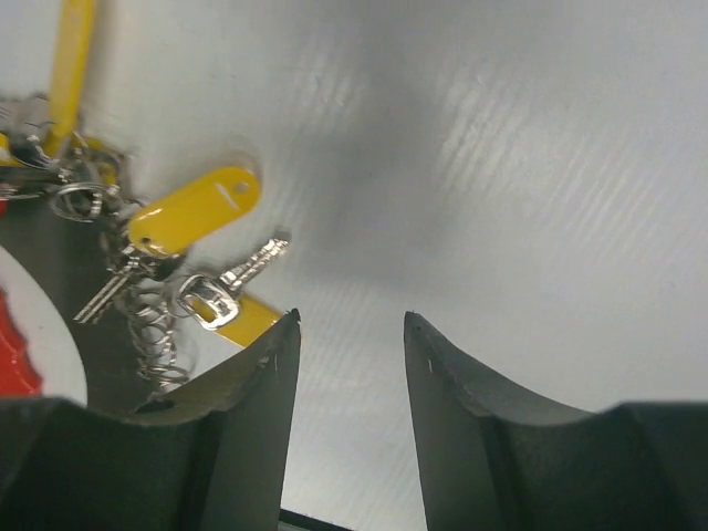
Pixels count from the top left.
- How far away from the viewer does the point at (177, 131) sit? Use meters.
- Around 0.150 meters.
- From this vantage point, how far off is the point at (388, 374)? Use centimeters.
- Around 19.1 centimeters.
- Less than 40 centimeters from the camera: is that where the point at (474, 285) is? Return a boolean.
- True
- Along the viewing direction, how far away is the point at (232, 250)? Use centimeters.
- Around 16.8 centimeters.
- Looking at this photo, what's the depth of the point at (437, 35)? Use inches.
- Around 5.3 inches.
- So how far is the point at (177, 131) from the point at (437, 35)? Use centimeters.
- Around 9.3 centimeters.
